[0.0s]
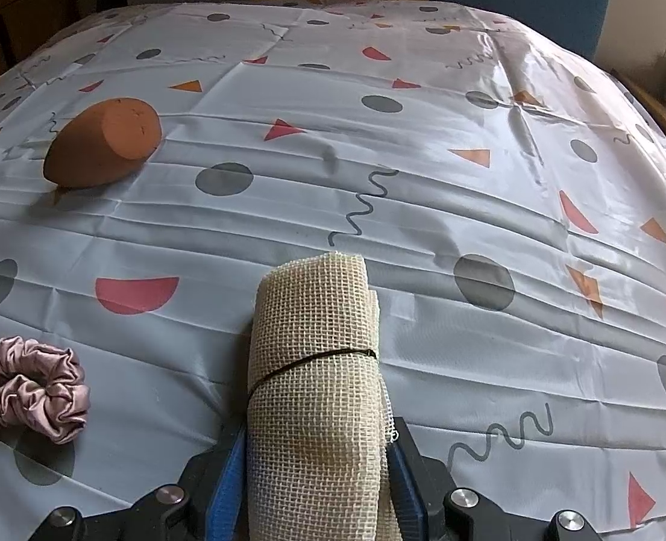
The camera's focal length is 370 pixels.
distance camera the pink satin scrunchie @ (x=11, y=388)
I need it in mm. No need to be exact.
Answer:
90 millimetres
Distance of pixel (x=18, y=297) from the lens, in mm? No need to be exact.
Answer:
129 millimetres
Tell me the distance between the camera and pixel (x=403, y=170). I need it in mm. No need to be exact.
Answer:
205 millimetres
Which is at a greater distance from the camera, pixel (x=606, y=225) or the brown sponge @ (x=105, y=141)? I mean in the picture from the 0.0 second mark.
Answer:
pixel (x=606, y=225)
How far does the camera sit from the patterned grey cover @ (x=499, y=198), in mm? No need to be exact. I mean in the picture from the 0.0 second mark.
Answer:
201 millimetres
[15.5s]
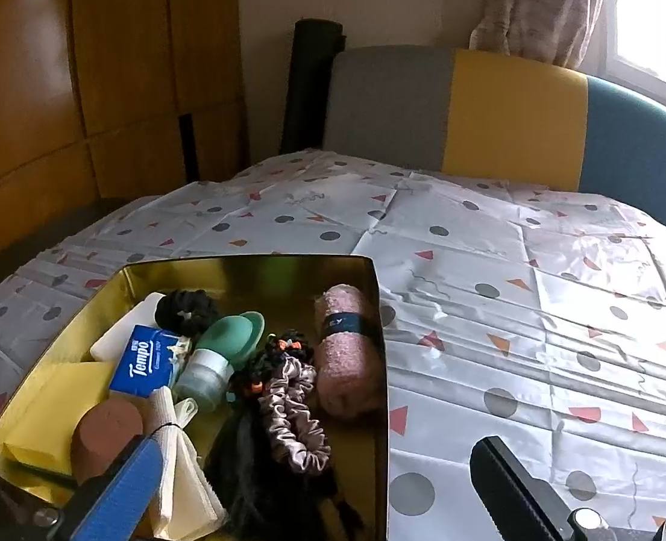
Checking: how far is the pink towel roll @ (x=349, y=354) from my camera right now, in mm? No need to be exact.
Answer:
250 millimetres
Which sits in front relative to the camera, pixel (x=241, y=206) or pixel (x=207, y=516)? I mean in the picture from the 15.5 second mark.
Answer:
pixel (x=207, y=516)
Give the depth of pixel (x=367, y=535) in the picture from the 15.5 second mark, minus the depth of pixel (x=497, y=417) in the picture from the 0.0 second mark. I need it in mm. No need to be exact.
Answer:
49 millimetres
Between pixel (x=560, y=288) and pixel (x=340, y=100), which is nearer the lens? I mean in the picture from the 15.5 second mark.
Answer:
pixel (x=560, y=288)
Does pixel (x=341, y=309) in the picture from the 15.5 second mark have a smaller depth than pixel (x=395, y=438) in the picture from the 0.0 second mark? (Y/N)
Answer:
N
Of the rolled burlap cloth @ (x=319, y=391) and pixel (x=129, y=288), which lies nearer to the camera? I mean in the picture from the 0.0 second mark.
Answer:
the rolled burlap cloth @ (x=319, y=391)
